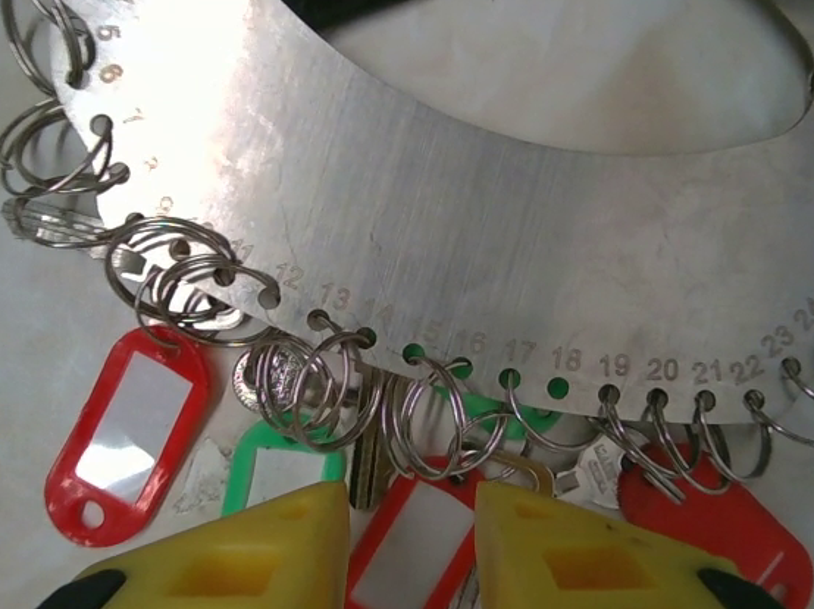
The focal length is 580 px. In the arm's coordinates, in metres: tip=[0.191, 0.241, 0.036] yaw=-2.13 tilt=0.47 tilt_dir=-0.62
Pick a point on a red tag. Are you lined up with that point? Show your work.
Red tag: at (415, 559)
Spot straight below the gripper: (408, 464)
Error right in the image ≈ 0.001 m
Error up in the image ≈ -0.021 m
Image right, in the arm's axes = (cos(yaw), sin(yaw)) = (cos(-2.13), sin(-2.13)) = (-0.531, -0.848)
Image up, in the arm's axes = (-sin(yaw), cos(yaw)) = (0.848, -0.531)
Move = error right × image right + error up × image up = 0.001 × (-0.531, -0.848) + (-0.021) × (0.848, -0.531) = (-0.018, 0.010) m
Target = tip + move = (0.191, 0.241) + (-0.018, 0.010) = (0.173, 0.251) m
Distance to move = √((-0.018)² + 0.010²) = 0.021 m
Lined up (within 0.02 m)? 0.021 ≥ 0.02, so no
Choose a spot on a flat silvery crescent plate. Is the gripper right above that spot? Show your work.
Flat silvery crescent plate: at (528, 214)
Spot straight below the gripper: (408, 464)
Error right in the image ≈ 0.024 m
Error up in the image ≈ 0.052 m
Image right, in the arm's axes = (cos(yaw), sin(yaw)) = (cos(-2.13), sin(-2.13)) = (-0.531, -0.848)
Image up, in the arm's axes = (-sin(yaw), cos(yaw)) = (0.848, -0.531)
Move = error right × image right + error up × image up = 0.024 × (-0.531, -0.848) + 0.052 × (0.848, -0.531) = (0.031, -0.048) m
Target = tip + move = (0.191, 0.241) + (0.031, -0.048) = (0.222, 0.193) m
Distance to move = √(0.031² + (-0.048)²) = 0.057 m
Lined up (within 0.02 m)? 0.057 ≥ 0.02, so no
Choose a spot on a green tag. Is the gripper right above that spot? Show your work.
Green tag: at (281, 468)
Spot straight below the gripper: (408, 464)
Error right in the image ≈ -0.026 m
Error up in the image ≈ -0.001 m
Image right, in the arm's axes = (cos(yaw), sin(yaw)) = (cos(-2.13), sin(-2.13)) = (-0.531, -0.848)
Image up, in the arm's axes = (-sin(yaw), cos(yaw)) = (0.848, -0.531)
Move = error right × image right + error up × image up = -0.026 × (-0.531, -0.848) + (-0.001) × (0.848, -0.531) = (0.013, 0.023) m
Target = tip + move = (0.191, 0.241) + (0.013, 0.023) = (0.204, 0.264) m
Distance to move = √(0.013² + 0.023²) = 0.026 m
Lined up (within 0.02 m)? 0.026 ≥ 0.02, so no
